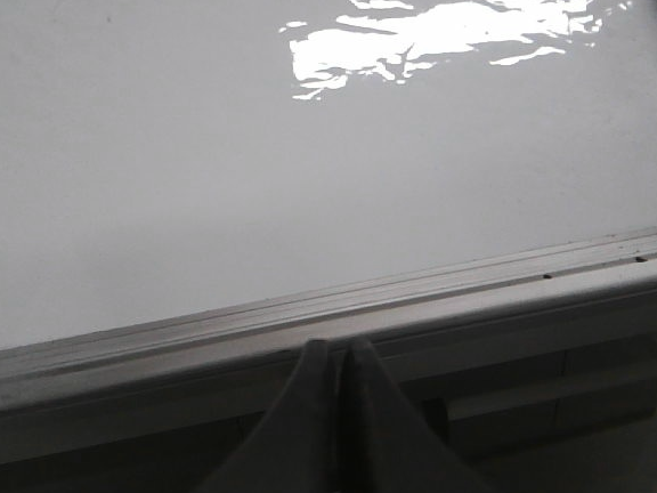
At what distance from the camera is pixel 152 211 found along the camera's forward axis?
0.629 feet

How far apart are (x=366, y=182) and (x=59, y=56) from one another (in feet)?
0.382

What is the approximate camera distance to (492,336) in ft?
0.598

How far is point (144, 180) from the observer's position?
193mm

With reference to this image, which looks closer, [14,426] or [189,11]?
[14,426]

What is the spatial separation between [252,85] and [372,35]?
4.7cm

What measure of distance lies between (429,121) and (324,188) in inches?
1.74

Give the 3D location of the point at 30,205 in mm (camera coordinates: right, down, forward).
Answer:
(-100, -14, 192)

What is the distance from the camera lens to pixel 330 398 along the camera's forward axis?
90 mm

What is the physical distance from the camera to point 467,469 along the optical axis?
0.239 ft

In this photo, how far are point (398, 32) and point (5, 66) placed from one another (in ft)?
0.456

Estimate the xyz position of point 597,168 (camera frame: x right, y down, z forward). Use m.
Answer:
(0.093, -0.027, 0.195)

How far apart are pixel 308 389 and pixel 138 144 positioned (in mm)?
134

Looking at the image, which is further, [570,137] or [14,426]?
[570,137]

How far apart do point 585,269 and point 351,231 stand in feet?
0.264

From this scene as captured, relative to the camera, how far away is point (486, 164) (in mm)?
194

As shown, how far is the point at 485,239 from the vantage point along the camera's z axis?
19.1 cm

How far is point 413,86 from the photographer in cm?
19.7

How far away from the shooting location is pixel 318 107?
19.6 cm

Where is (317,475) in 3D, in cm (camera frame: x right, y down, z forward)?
(-0.1, 2.7, 6.9)
